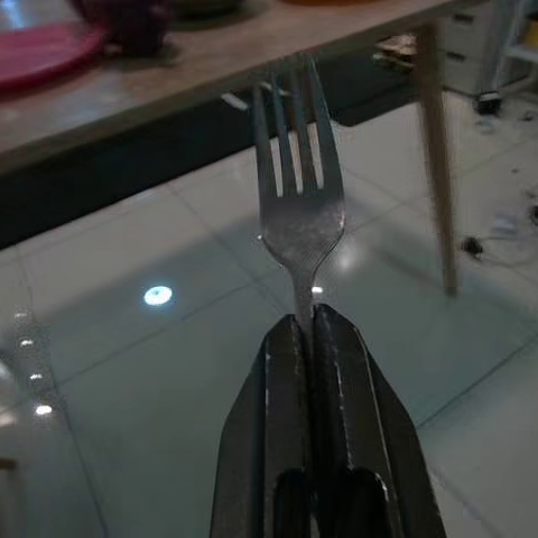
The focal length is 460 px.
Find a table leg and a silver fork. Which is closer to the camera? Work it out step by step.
Table leg: pixel (426, 58), depth ≈ 76.7 cm
Silver fork: pixel (302, 223), depth ≈ 12.4 cm
Comparison: 12.4 < 76.7
Closer to the camera: silver fork
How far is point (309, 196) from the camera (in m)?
0.128
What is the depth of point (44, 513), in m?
0.846
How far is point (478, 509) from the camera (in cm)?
76.7
